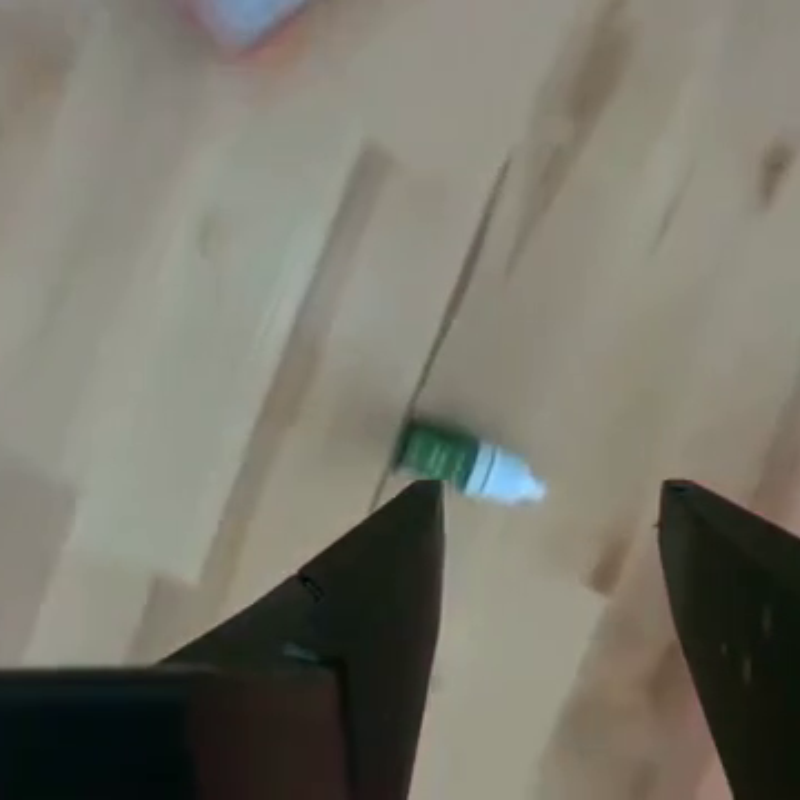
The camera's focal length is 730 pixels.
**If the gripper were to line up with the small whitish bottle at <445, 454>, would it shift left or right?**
left

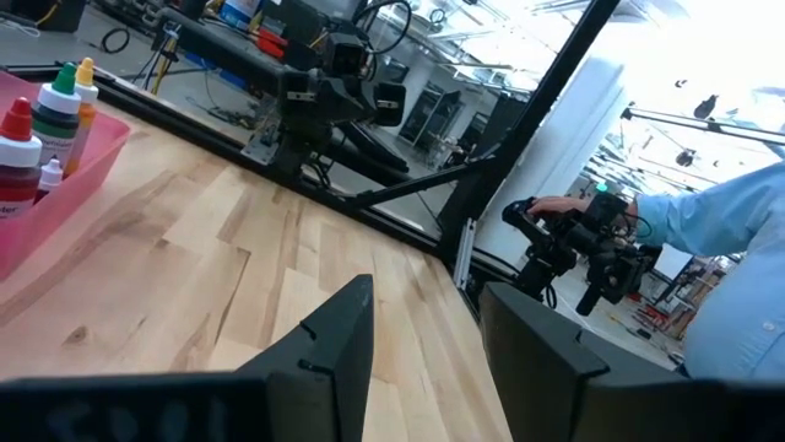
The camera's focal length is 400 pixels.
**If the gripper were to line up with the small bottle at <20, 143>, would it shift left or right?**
left

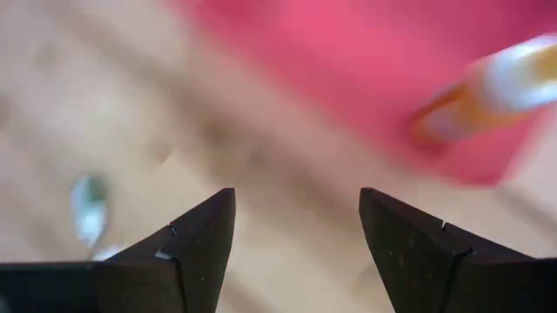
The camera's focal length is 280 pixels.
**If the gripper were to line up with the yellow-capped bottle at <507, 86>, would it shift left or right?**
right

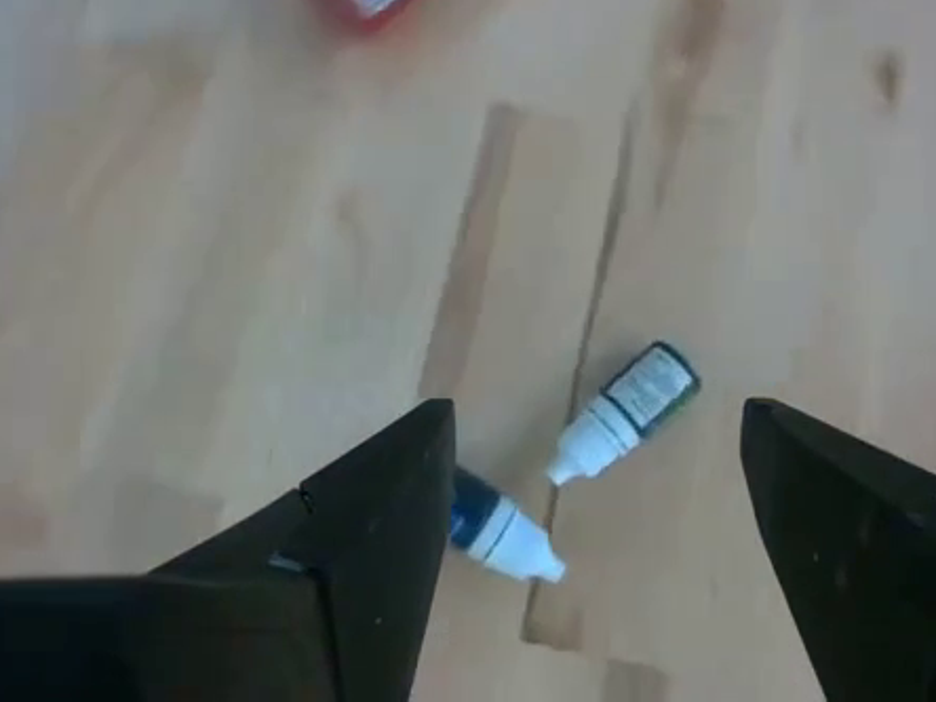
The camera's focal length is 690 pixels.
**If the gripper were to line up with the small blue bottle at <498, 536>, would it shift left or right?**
left

